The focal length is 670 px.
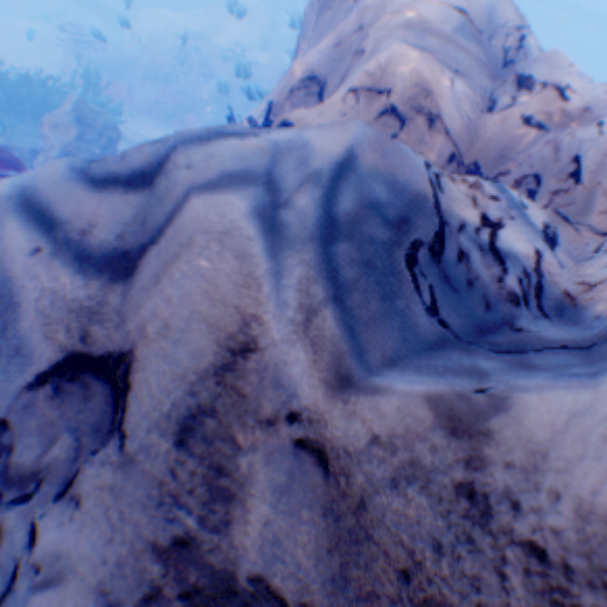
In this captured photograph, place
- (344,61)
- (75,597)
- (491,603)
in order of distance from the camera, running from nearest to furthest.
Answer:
(491,603), (75,597), (344,61)

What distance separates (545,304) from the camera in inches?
110

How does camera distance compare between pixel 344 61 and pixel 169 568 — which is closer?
pixel 169 568

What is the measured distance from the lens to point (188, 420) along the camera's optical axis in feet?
8.10

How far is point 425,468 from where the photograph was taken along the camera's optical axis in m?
2.07

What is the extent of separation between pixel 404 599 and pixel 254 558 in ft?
1.82

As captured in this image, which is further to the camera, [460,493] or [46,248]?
[46,248]

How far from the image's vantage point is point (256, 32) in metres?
32.8

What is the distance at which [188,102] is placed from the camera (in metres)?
25.5

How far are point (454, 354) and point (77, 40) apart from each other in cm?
2771

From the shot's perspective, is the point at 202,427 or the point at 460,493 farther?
the point at 202,427

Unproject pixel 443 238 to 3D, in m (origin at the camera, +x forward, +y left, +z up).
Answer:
(2.77, -0.61, 0.28)

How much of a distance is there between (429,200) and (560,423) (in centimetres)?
118

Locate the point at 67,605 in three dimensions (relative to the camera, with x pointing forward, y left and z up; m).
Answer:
(2.34, 0.76, -0.99)

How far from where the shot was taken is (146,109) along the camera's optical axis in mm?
23785

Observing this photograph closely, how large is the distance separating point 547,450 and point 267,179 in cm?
146

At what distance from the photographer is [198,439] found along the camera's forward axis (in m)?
2.46

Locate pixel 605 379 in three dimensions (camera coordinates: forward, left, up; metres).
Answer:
(1.99, -0.95, -0.23)

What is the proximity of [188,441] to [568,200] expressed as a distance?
9.31ft

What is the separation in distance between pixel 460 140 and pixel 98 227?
120 inches

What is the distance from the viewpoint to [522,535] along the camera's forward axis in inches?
73.5

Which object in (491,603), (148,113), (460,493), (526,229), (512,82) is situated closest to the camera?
(491,603)

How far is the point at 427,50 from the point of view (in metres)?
5.45
